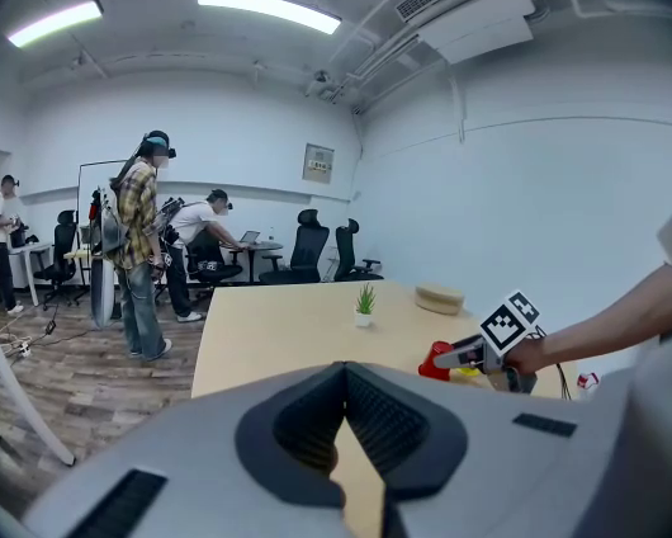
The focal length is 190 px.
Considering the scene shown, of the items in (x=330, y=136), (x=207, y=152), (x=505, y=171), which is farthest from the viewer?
(x=330, y=136)

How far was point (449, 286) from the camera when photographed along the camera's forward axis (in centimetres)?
167.5

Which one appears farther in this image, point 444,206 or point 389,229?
point 389,229

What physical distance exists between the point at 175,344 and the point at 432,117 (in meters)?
3.355

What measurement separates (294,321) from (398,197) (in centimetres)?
215.2

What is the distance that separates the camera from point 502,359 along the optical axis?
22.1 cm

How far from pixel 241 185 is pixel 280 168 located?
0.594 m

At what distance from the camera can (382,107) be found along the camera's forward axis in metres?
2.296

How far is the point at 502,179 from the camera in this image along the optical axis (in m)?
1.157

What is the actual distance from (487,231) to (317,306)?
1539 mm

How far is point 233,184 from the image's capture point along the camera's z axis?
87.96 inches

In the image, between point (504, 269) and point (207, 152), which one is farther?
point (207, 152)

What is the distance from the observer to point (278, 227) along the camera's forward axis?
2699mm

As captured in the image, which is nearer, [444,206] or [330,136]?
[444,206]

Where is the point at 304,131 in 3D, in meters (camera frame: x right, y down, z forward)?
(-0.460, -2.012, 2.425)

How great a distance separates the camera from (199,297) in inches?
82.87

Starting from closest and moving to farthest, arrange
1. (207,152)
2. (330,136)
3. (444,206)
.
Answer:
(444,206), (207,152), (330,136)

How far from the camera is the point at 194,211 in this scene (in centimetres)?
151.9

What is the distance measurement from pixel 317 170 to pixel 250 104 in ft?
4.417

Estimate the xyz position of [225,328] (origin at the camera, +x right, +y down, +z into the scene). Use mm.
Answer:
(-299, 159, 464)

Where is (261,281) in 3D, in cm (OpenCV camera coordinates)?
(-74.2, 12.1, 184.4)

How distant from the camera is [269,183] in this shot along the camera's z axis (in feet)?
7.974

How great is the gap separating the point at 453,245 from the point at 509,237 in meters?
0.515
